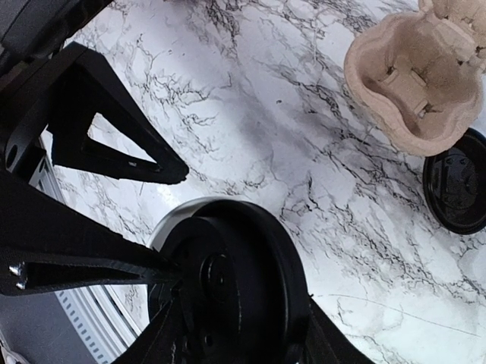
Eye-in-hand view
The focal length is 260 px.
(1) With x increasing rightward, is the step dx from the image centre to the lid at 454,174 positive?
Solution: yes
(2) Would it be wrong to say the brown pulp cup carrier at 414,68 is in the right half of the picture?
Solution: no
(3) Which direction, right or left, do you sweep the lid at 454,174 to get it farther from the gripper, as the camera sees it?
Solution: right
